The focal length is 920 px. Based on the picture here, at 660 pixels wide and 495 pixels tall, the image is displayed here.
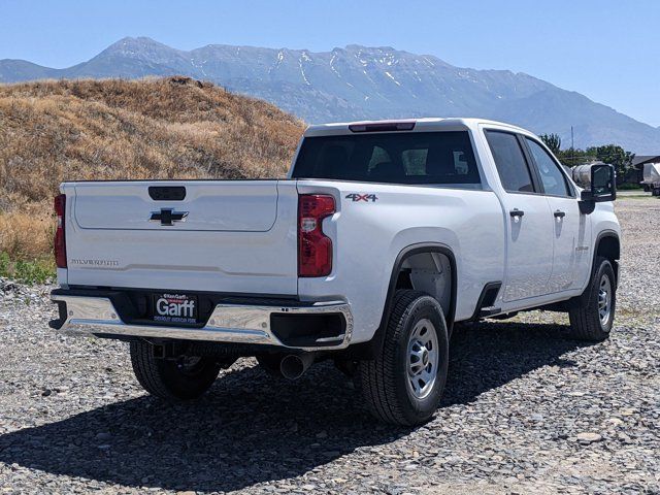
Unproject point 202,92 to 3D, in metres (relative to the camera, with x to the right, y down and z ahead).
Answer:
(-6.69, -8.15, 48.44)

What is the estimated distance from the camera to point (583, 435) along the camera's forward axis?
5.82m

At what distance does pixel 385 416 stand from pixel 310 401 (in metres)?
1.14

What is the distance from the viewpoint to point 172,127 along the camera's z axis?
135ft

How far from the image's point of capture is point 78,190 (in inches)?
228

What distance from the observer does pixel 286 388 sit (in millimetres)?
7375

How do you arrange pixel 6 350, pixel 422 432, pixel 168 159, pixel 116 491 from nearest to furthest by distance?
pixel 116 491, pixel 422 432, pixel 6 350, pixel 168 159

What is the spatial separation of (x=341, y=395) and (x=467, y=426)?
1.28m

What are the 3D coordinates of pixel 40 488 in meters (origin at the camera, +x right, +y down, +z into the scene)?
(-1.54, 1.28, 4.92)

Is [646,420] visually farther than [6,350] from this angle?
No

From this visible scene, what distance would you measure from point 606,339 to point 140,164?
1073 inches

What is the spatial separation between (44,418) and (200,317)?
176 cm

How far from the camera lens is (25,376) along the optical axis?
767cm

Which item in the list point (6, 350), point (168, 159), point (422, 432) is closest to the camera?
point (422, 432)

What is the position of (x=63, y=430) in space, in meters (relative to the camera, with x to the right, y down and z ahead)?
(-1.76, 1.21, 6.09)

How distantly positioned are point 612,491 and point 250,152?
36526mm

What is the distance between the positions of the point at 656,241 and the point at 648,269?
8.38 metres

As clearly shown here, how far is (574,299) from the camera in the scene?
9.03m

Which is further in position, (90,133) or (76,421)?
(90,133)

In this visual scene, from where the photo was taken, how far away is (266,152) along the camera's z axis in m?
41.5

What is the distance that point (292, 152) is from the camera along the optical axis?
42531mm

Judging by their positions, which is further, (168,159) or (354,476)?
(168,159)

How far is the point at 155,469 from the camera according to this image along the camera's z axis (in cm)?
526
